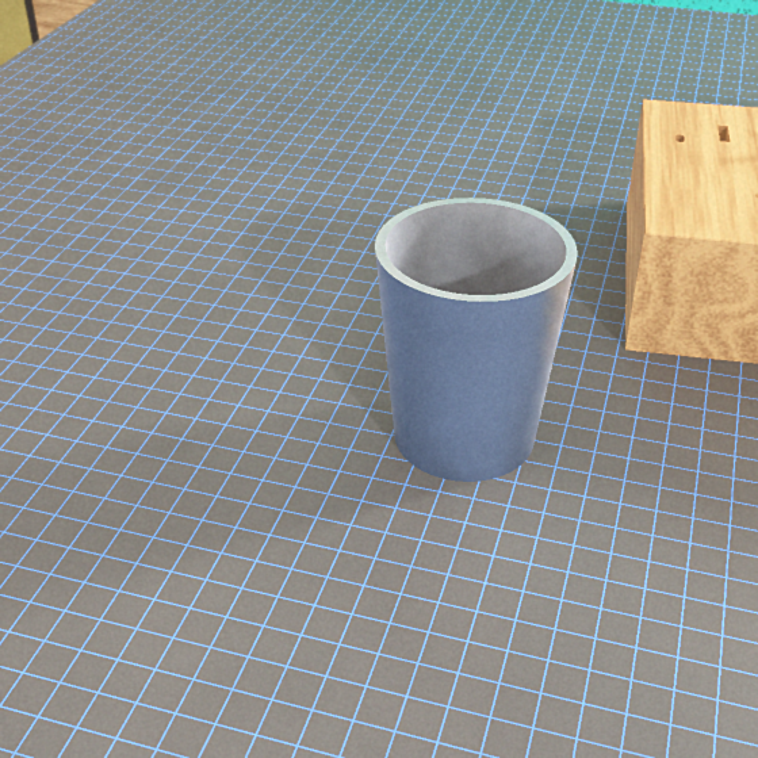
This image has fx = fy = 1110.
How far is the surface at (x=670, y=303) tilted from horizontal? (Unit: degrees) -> 90 degrees
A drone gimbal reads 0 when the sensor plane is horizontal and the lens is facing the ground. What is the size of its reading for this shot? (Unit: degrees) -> 53 degrees
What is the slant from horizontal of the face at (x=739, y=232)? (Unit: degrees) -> 0 degrees
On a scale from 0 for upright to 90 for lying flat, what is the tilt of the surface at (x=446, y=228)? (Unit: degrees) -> 5 degrees
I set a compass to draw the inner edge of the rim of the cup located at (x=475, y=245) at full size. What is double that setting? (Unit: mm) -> 62 mm
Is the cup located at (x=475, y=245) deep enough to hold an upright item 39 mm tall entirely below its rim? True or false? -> true
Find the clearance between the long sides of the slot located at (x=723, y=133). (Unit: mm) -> 5 mm
